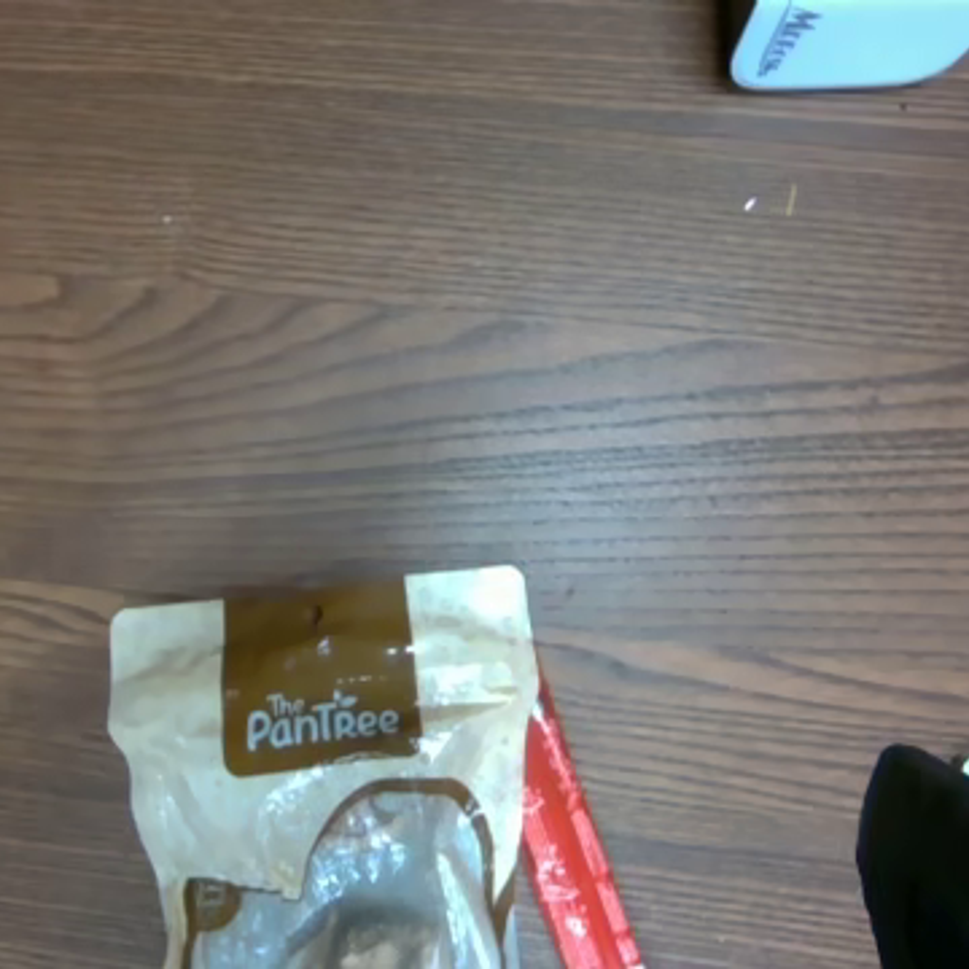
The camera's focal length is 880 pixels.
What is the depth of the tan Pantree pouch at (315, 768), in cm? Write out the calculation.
Actual size: about 14.2 cm
Edges: (130, 768), (520, 768)
Size in pixels = 520 - 130 = 390 px
Depth = focal length * actual size / size in pixels = 880 * 14.2 / 390 = 32.0 cm
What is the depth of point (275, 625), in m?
0.322
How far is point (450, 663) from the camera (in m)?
0.313
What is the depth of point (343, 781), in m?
0.302
